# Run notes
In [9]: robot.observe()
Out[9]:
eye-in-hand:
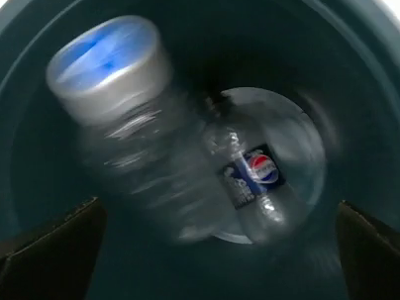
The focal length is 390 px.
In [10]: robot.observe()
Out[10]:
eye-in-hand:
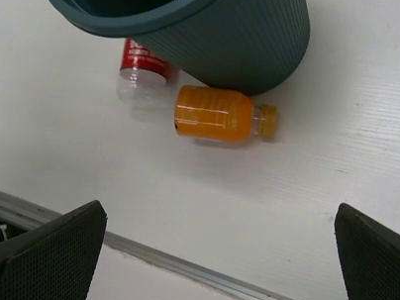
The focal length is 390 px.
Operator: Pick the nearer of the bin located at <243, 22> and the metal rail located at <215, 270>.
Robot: The bin.
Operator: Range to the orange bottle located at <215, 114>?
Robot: 443 millimeters.
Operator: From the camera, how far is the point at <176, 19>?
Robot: 272 millimeters.
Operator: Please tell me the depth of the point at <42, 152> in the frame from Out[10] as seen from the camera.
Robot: 634 millimeters.
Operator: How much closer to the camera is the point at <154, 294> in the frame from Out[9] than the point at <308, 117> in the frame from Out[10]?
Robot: 194 millimeters.
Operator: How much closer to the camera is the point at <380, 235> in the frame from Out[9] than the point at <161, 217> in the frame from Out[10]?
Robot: 416 millimeters.
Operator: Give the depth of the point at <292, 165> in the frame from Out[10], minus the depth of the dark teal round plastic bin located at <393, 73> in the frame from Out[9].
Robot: 303 millimeters.
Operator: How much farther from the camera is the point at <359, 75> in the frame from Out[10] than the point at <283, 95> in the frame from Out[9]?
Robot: 123 millimeters.
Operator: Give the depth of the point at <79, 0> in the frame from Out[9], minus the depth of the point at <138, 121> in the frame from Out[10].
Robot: -370 millimeters.
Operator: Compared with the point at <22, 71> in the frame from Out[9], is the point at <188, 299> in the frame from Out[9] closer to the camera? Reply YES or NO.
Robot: NO.
